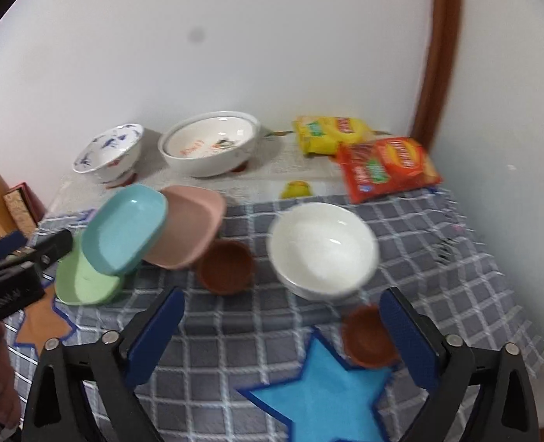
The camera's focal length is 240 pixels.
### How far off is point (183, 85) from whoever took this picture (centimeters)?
approximately 44.2 centimeters

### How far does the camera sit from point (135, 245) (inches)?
approximately 11.4 inches

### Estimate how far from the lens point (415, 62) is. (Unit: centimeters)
approximately 42.4 centimeters

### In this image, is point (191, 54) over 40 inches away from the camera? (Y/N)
N

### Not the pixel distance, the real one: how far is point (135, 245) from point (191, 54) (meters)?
approximately 0.395 meters

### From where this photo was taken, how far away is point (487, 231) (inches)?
approximately 14.8 inches

